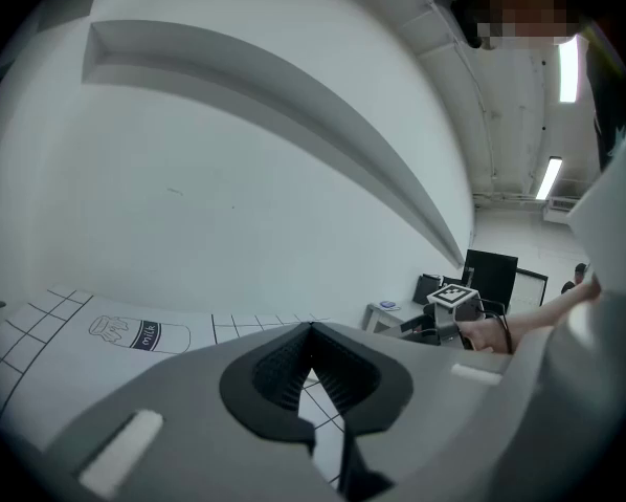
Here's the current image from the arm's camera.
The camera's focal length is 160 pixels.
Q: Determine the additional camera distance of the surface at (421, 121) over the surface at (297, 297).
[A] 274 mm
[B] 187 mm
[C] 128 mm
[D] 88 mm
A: C
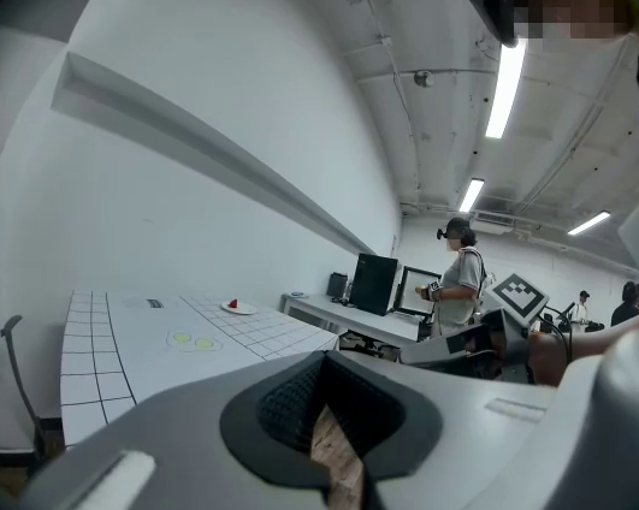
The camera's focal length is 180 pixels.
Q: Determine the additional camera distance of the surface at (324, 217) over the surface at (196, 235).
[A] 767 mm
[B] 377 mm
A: A
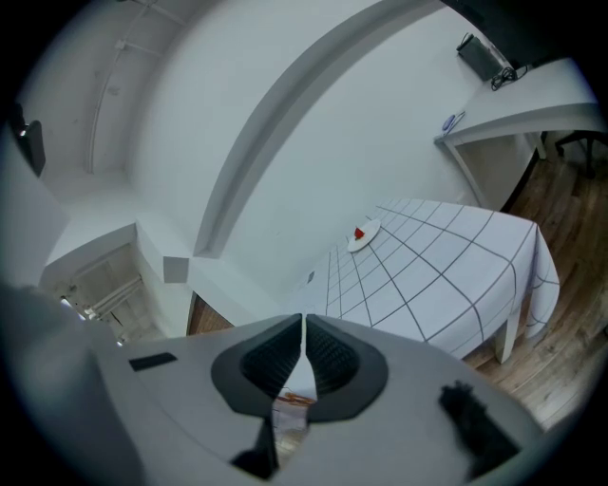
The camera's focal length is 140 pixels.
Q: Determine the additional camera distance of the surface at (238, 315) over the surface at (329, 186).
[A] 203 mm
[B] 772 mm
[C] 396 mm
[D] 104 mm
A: C
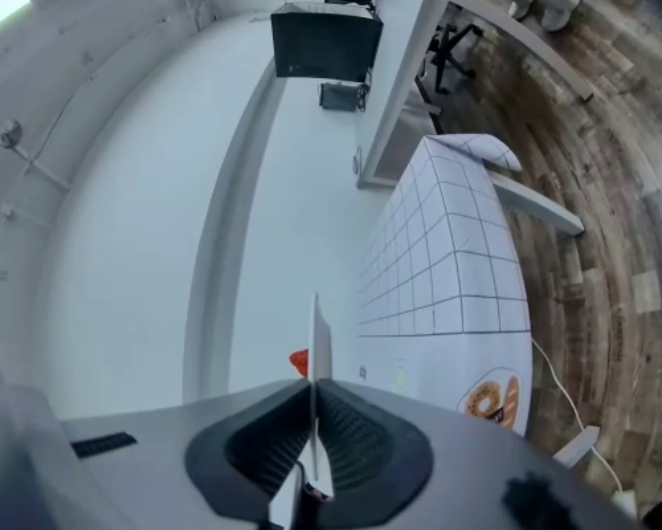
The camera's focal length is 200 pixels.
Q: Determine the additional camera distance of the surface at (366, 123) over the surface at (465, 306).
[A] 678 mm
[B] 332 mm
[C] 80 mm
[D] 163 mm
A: A
